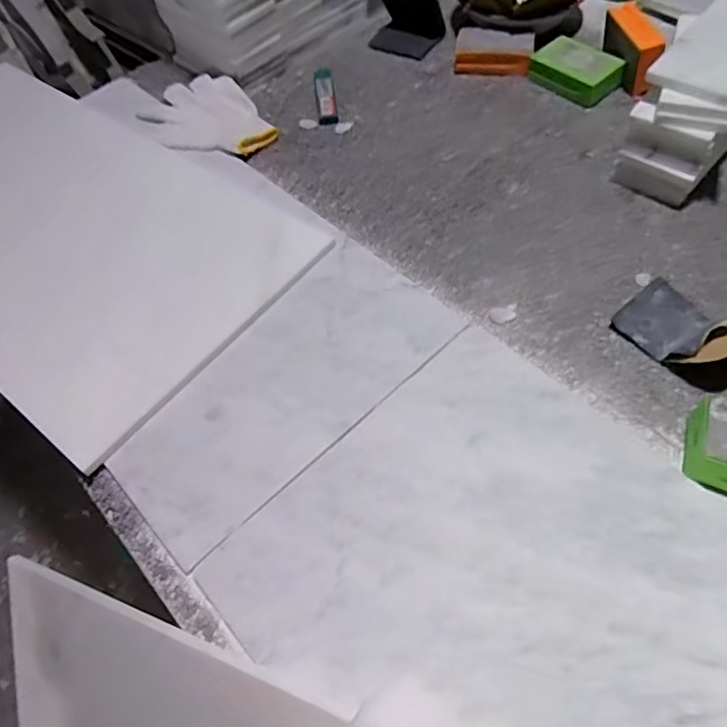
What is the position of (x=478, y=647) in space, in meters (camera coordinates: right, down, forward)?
(0.073, 0.181, 0.367)

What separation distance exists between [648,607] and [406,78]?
2.242 feet

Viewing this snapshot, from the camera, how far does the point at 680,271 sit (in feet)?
1.78

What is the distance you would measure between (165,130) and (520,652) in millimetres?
685

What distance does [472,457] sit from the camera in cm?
44.2

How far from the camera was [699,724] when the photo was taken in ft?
1.11

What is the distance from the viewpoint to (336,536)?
418mm

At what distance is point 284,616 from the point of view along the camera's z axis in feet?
1.27

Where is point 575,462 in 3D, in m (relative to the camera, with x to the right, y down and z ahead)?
(0.159, 0.074, 0.431)

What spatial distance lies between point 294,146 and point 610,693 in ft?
2.08

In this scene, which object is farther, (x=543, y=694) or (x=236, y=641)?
(x=236, y=641)

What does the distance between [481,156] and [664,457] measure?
0.39 m

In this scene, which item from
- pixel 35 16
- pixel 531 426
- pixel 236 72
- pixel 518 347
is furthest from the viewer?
pixel 35 16

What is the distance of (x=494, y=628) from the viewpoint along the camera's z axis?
372mm

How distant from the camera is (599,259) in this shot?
0.56 m

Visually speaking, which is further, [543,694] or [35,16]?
[35,16]

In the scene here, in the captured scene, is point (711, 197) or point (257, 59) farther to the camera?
point (257, 59)

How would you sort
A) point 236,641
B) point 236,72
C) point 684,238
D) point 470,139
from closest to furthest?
point 236,641, point 684,238, point 470,139, point 236,72

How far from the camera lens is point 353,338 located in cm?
51.6

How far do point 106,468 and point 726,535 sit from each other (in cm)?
46.5

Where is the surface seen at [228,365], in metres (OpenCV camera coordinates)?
(-0.118, 0.002, 0.505)

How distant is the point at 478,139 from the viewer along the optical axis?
681 millimetres

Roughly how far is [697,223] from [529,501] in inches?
14.34
